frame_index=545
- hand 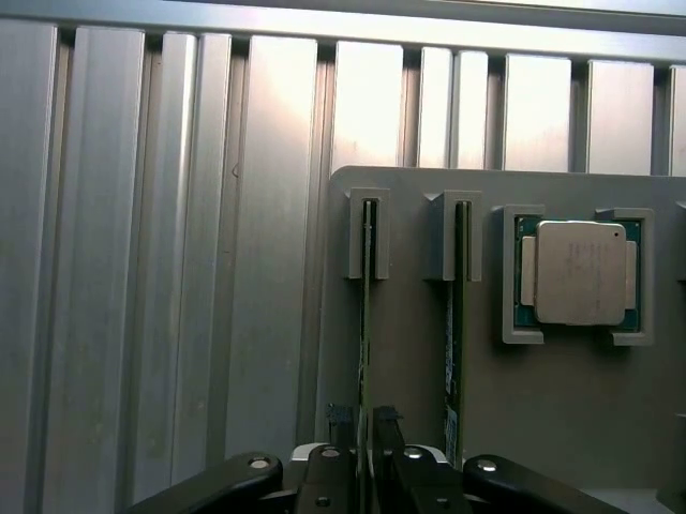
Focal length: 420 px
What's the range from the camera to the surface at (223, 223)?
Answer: 19 cm.
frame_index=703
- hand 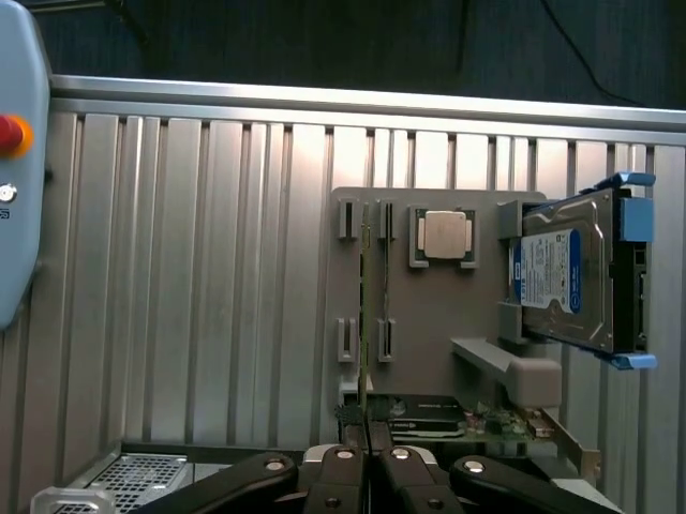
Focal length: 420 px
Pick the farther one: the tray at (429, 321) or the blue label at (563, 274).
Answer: The tray.
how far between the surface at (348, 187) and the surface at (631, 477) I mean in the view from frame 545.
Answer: 18 cm.
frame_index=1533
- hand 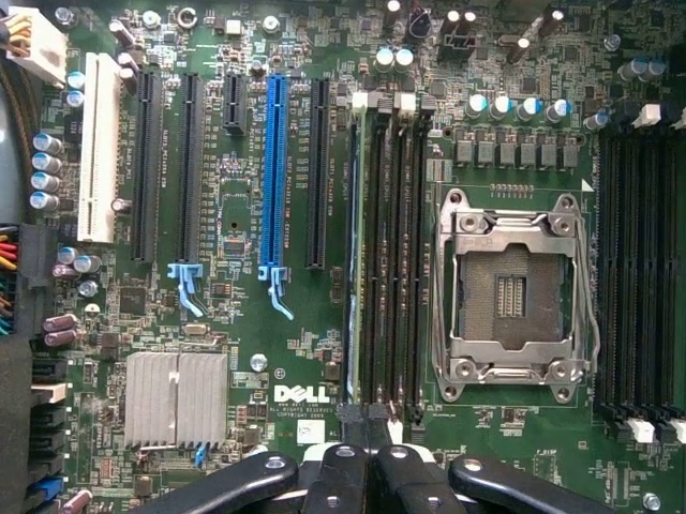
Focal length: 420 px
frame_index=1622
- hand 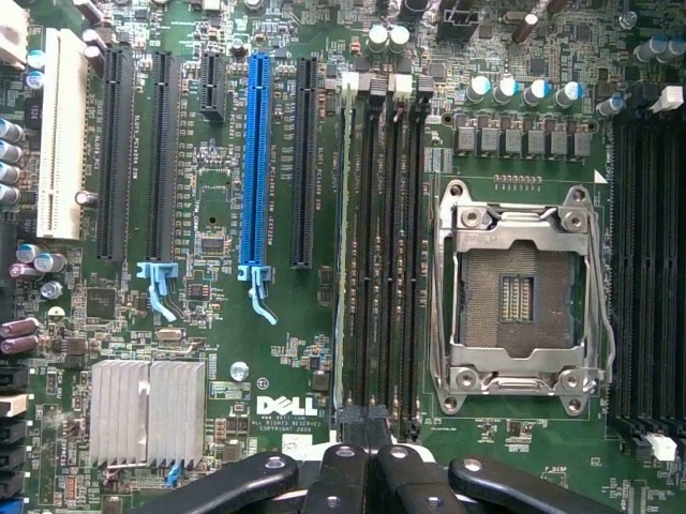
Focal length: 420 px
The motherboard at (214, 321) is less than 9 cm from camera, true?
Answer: No.
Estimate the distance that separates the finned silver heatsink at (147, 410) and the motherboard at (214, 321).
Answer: 5 cm.
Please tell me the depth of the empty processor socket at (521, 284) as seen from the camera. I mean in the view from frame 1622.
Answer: 19 cm.
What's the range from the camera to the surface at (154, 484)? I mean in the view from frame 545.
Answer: 19 cm.
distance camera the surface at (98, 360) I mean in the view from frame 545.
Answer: 19 cm.
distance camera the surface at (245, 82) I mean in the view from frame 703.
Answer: 125 cm.
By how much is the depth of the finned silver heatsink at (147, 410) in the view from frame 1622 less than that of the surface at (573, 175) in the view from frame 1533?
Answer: 3 cm.
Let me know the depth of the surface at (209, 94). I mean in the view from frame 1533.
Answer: 21 cm.
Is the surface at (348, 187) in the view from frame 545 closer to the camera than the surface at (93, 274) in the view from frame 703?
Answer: Yes.
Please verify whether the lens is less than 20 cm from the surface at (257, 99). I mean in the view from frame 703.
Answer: No.
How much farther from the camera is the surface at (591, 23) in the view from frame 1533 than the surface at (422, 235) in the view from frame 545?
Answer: 3 cm.
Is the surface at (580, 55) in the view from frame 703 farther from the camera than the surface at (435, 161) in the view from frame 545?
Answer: Yes.
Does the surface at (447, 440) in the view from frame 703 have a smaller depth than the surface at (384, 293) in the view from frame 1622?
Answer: No.
